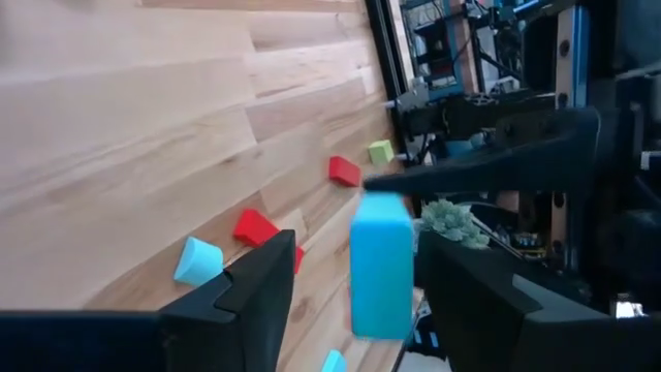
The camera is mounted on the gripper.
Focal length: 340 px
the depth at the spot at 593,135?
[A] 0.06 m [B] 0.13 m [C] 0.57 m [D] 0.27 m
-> [B] 0.13 m
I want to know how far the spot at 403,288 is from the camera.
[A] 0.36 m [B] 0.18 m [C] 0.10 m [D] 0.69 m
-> [C] 0.10 m
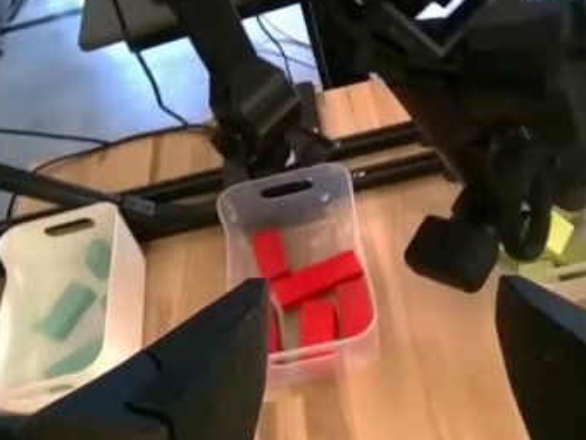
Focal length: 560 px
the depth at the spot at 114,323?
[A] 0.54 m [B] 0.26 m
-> [A] 0.54 m
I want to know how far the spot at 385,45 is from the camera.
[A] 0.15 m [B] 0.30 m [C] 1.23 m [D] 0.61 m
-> [B] 0.30 m
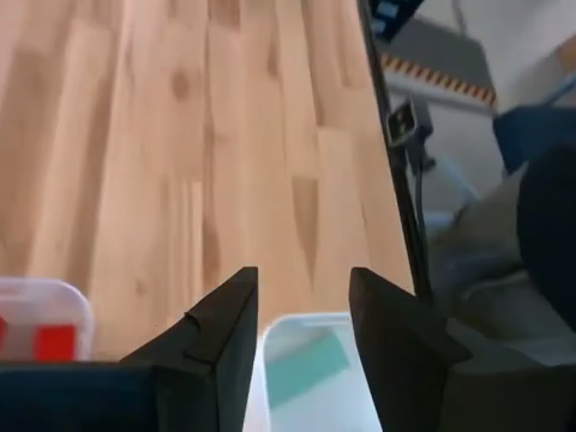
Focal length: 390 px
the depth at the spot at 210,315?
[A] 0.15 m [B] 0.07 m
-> [B] 0.07 m
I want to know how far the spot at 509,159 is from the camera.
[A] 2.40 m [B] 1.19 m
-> [B] 1.19 m
